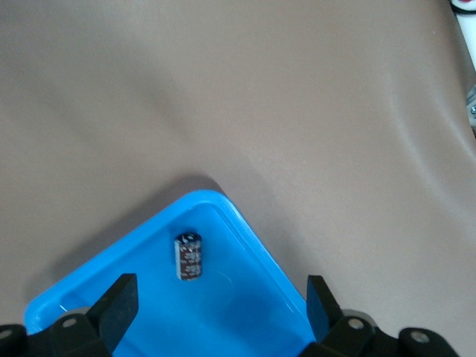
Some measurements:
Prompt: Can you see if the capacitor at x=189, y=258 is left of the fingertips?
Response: Yes.

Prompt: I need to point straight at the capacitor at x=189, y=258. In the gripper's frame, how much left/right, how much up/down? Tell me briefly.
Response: Shift 45 millimetres left and 34 millimetres down.

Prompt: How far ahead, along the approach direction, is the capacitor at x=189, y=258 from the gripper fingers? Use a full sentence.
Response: To be level with the capacitor at x=189, y=258, the gripper must still advance 146 millimetres.

